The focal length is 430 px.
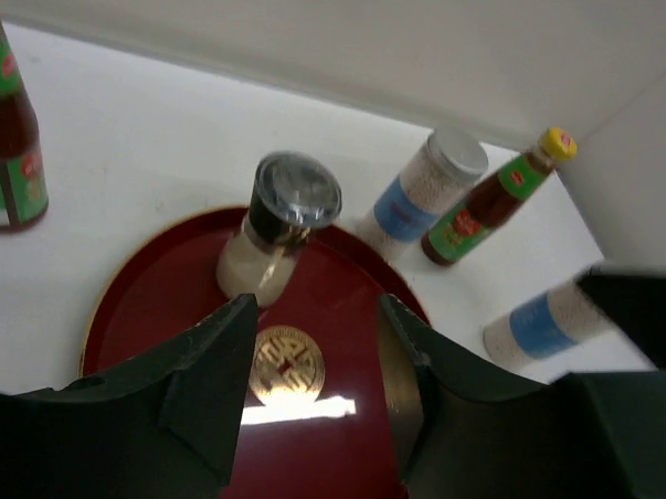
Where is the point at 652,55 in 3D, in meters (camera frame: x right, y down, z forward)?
(0.486, -0.295, 0.658)

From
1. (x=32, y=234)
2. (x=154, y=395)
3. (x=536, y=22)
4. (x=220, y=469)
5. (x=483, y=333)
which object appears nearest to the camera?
(x=154, y=395)

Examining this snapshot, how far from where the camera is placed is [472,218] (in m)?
0.451

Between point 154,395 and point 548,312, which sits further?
point 548,312

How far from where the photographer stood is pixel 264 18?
0.511 m

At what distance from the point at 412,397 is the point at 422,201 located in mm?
334

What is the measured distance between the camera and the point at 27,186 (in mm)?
292

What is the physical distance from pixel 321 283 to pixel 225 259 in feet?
0.349

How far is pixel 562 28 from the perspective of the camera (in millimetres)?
588

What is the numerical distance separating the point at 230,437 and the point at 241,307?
36 mm

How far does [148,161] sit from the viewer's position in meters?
0.411

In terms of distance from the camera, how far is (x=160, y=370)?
3.18 inches

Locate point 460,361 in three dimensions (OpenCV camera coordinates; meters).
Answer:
(0.025, 0.022, 0.085)

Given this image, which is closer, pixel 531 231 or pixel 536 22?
pixel 536 22

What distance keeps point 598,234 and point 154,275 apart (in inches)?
28.63

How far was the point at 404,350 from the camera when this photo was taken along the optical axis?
0.092 meters

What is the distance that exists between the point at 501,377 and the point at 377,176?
0.490 metres

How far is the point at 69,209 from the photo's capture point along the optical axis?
35.1 cm

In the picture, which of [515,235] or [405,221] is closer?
[405,221]

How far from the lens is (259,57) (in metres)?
0.558

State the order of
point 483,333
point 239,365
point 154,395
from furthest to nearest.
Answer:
point 483,333 > point 239,365 > point 154,395

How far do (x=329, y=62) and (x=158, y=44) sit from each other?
0.709 ft

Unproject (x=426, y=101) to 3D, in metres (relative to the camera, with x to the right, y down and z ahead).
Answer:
(0.144, -0.228, 0.665)
